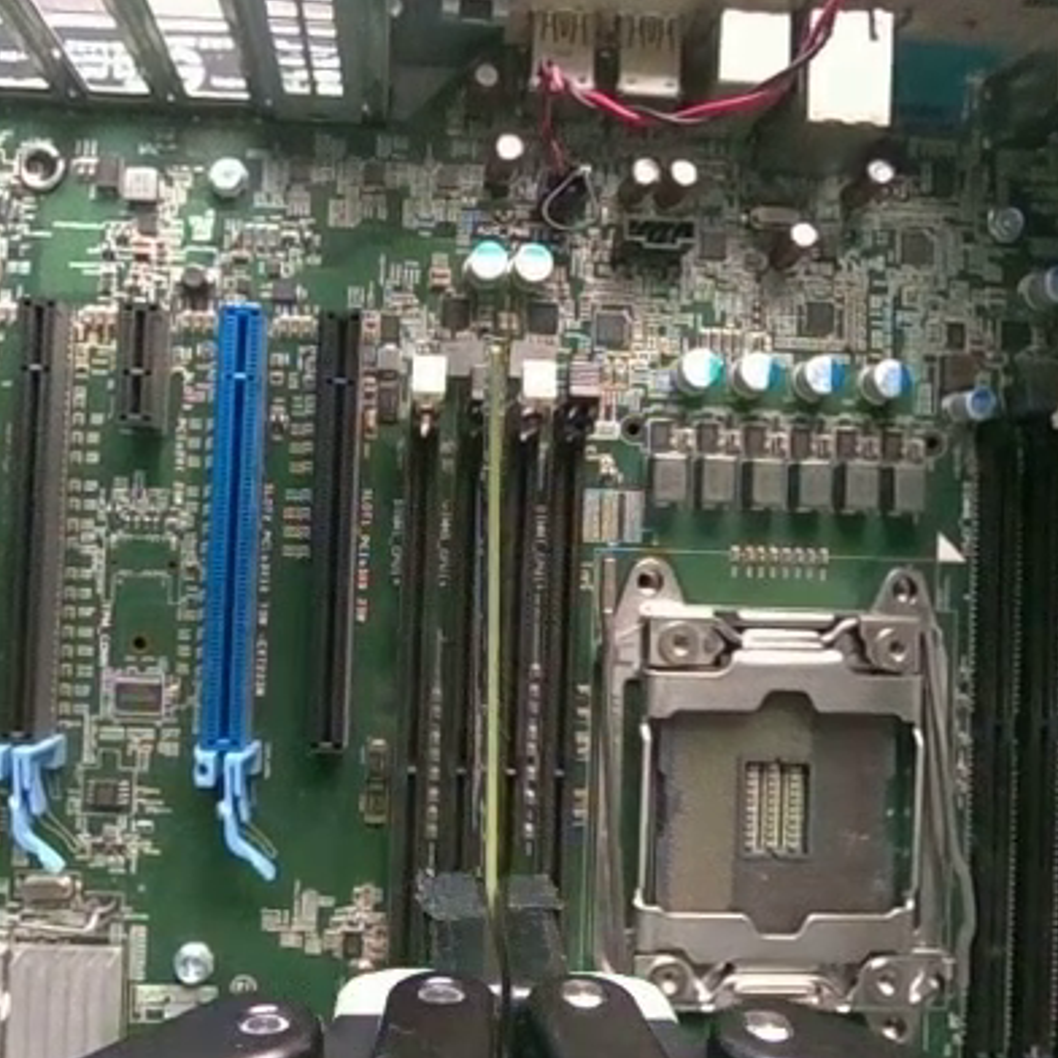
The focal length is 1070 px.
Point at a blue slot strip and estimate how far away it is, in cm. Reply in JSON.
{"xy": [228, 527], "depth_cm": 21.8}
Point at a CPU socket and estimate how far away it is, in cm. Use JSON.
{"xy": [770, 784], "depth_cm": 22.7}
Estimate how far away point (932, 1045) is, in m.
0.23
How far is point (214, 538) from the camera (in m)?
0.22
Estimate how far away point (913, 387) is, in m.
0.23
